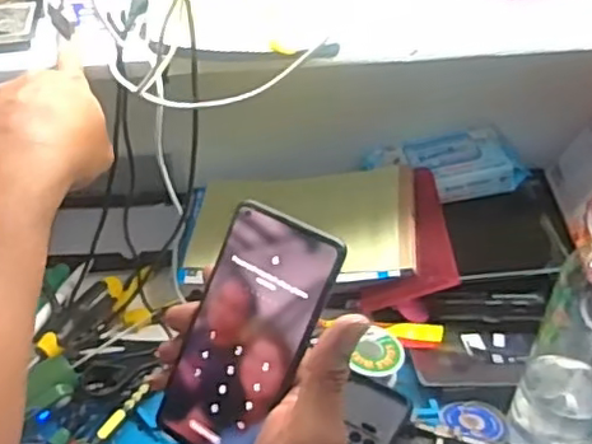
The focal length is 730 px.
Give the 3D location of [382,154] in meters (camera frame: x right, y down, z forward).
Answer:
(0.084, -0.071, 0.808)

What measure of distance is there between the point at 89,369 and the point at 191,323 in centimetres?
20.0

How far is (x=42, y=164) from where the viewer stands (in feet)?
1.290

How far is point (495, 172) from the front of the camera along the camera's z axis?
0.779 m

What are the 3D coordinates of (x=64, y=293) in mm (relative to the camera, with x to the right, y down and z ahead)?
(-218, 67, 650)

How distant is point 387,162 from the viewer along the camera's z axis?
80.4cm

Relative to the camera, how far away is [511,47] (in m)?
0.580

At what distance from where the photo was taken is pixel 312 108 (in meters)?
0.785

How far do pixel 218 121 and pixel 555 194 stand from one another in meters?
0.342

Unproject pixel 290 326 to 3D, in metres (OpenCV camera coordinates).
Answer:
(-0.006, 0.060, 0.420)

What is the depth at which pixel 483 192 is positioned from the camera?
0.782 m

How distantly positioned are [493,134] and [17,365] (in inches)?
24.12

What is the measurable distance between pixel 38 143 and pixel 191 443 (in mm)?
204

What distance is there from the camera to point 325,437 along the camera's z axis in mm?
385

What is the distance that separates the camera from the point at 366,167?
0.811m

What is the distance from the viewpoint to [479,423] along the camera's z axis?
616mm
